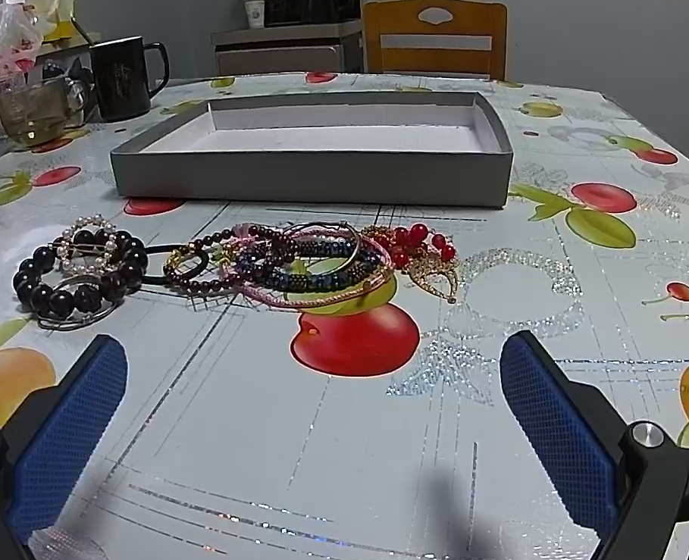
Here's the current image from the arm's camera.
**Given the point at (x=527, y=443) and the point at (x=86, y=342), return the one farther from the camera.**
The point at (x=86, y=342) is more distant.

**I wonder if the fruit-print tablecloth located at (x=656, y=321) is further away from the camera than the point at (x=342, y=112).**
No

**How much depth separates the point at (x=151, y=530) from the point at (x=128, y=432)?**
3.3 cm.

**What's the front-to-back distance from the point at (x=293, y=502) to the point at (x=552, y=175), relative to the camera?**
21.2 cm more distance.

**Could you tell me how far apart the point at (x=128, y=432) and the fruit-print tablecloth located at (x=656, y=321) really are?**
Around 23.0 cm, point to point.

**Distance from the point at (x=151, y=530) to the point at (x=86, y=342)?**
I get 10.7 cm.

